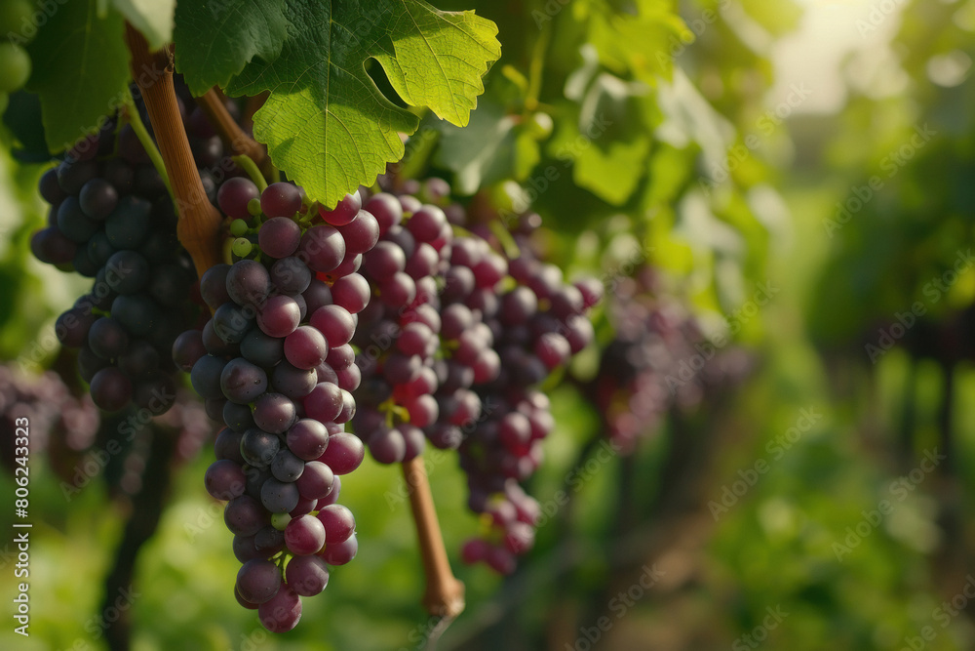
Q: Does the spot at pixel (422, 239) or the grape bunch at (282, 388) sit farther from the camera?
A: The spot at pixel (422, 239), it's more distant.
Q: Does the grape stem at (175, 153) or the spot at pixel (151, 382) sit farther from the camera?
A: The spot at pixel (151, 382), it's more distant.
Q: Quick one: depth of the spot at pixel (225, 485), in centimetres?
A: Close to 35.6 cm.
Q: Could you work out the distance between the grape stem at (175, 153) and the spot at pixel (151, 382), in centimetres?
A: Around 11.9 cm, point to point.
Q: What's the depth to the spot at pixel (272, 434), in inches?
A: 14.1 in, roughly.
